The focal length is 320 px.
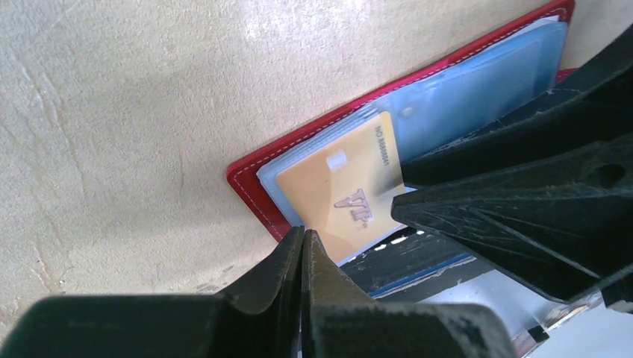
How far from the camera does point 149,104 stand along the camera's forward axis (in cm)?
10.2

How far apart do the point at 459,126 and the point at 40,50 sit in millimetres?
156

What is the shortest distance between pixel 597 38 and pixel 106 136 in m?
0.218

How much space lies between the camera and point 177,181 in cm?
12.6

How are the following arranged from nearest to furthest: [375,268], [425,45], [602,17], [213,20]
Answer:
[213,20], [425,45], [602,17], [375,268]

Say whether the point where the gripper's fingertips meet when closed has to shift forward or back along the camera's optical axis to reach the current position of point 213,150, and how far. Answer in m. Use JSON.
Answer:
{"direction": "back", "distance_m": 0.026}

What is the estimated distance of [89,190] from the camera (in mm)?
115

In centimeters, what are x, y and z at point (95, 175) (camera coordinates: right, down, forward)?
(-8.0, -0.2, 11.2)

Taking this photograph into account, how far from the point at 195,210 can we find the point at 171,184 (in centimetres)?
1.8

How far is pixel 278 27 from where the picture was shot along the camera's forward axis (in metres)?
0.101

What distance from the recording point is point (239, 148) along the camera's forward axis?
0.126 meters

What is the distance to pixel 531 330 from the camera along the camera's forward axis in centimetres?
63.4

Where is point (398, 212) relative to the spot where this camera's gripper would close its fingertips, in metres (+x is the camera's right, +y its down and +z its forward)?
(0.044, -0.010, 0.003)

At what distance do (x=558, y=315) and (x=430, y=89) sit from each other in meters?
0.659

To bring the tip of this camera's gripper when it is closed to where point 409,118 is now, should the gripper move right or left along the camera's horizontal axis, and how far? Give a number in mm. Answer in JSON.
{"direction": "right", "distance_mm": 46}

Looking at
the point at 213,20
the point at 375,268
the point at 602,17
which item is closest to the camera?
the point at 213,20

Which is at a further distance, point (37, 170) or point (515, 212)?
point (515, 212)

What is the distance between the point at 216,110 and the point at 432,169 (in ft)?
0.340

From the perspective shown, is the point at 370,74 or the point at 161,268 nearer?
the point at 370,74

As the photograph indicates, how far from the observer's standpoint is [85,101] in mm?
95

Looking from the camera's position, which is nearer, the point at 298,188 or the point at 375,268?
the point at 298,188

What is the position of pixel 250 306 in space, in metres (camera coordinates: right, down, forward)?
(-0.015, 0.026, 0.066)

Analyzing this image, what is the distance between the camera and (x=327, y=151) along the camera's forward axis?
0.135 m

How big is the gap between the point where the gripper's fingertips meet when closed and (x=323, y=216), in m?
0.017

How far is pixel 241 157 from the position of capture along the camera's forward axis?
0.129 metres

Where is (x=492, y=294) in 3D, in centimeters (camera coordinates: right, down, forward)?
(19.9, 13.2, 37.0)
